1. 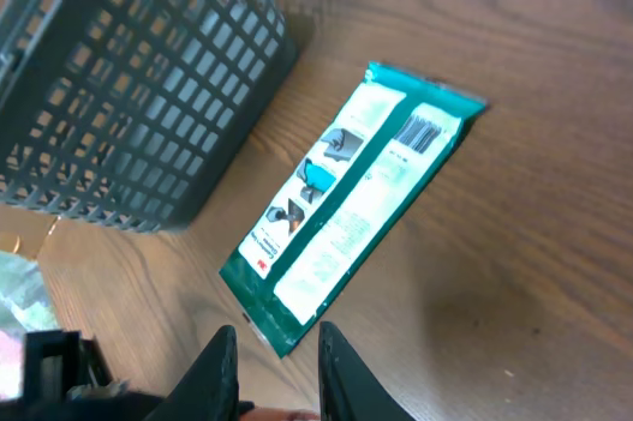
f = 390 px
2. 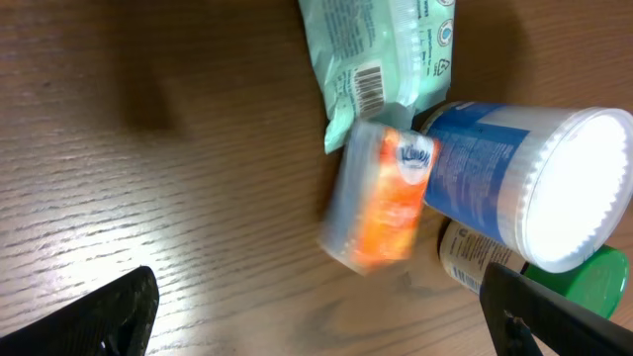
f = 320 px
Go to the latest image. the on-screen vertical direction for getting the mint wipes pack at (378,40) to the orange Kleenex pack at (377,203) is down
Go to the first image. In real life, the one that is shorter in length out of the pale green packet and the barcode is the barcode.
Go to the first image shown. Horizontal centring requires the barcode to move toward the left.
